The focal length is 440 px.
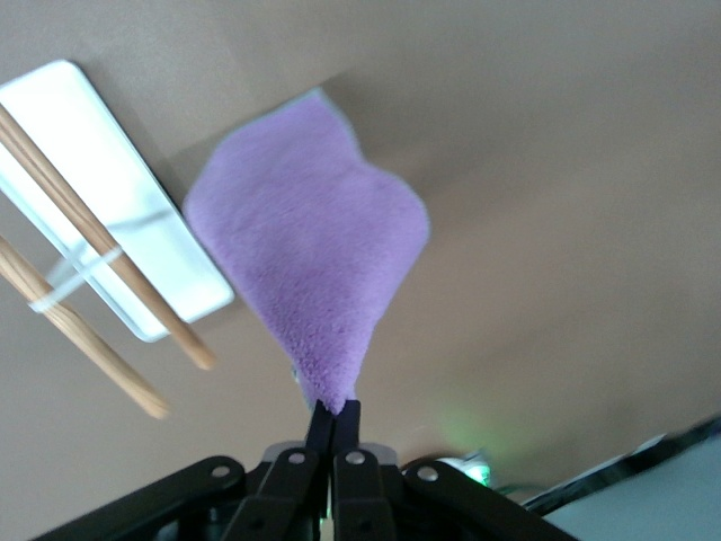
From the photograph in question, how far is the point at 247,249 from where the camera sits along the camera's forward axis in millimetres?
193

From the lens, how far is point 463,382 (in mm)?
584

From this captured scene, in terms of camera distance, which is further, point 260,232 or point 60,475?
point 60,475

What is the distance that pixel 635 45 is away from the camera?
16.51 inches

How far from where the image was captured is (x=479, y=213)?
0.466m

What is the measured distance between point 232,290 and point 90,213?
6.65 inches

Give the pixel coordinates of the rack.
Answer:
(125, 237)

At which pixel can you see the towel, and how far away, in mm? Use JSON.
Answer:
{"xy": [310, 254], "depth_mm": 182}

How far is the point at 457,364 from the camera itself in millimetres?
565

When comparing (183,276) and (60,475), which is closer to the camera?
(183,276)

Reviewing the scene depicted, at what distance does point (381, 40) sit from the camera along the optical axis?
365 millimetres

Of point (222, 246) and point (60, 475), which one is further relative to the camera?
point (60, 475)

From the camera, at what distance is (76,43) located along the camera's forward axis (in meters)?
0.319

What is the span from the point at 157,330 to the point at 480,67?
0.400 meters

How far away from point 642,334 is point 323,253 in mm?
616

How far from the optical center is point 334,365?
0.149 m

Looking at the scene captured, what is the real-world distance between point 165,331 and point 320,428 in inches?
14.03

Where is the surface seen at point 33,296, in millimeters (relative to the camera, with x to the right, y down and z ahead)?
(-205, 13, 268)

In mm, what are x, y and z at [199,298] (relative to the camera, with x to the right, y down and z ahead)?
(-162, 23, 431)
